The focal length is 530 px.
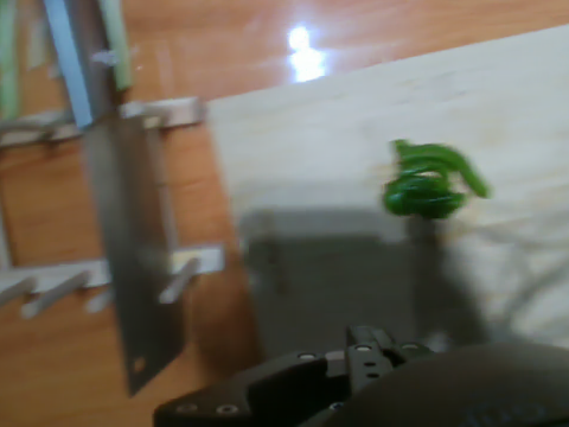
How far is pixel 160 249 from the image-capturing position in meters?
0.393

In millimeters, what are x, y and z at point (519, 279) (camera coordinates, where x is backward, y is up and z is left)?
(-413, -50, -179)

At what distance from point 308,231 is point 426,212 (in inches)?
3.45

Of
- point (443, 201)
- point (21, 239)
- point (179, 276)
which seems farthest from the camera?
point (21, 239)

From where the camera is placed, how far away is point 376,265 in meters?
0.411

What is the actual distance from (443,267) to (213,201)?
18.4 cm

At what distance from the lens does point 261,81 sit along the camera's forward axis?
0.406 m

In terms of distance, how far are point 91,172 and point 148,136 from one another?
0.085m

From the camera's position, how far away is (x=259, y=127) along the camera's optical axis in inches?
15.59

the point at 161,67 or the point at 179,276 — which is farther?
the point at 161,67

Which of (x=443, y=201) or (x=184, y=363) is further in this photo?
(x=184, y=363)

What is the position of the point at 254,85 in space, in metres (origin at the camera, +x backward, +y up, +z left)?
(-0.407, 0.097, 0.023)

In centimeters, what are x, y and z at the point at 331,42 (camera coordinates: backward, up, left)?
(-40.2, 12.8, -3.5)

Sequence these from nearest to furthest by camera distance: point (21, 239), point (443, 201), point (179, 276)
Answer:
point (179, 276) → point (443, 201) → point (21, 239)

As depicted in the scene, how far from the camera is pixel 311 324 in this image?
0.421 meters

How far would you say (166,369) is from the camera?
1.451ft

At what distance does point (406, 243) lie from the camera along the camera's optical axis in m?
0.408

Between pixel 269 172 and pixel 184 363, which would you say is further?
pixel 184 363

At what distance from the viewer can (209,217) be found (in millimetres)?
420

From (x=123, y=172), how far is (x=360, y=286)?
19.5cm

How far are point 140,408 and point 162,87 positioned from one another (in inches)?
10.40

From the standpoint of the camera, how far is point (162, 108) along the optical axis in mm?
394

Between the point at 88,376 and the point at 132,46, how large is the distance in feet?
0.881
